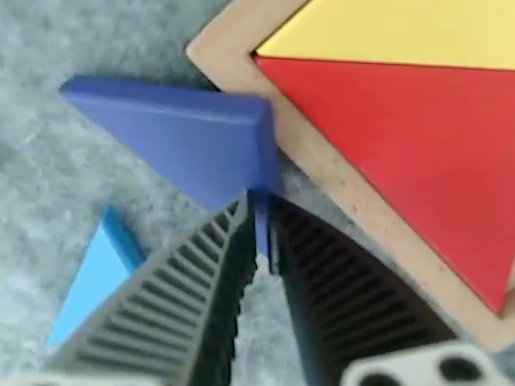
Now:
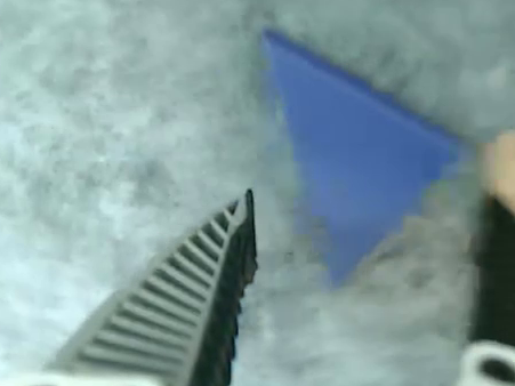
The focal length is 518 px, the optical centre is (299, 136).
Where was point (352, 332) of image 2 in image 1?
hidden
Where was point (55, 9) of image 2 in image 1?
out of view
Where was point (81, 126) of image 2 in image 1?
out of view
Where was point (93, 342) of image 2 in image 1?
on the gripper
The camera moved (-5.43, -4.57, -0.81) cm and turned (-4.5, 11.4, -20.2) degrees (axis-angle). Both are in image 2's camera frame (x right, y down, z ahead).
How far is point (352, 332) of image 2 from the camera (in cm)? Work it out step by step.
Same point in image 1: hidden, so can't triangulate
Estimated depth ~ 14.7 cm
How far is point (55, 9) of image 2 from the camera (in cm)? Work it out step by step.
Same point in image 1: out of view, so can't triangulate
Estimated depth ~ 10.2 cm
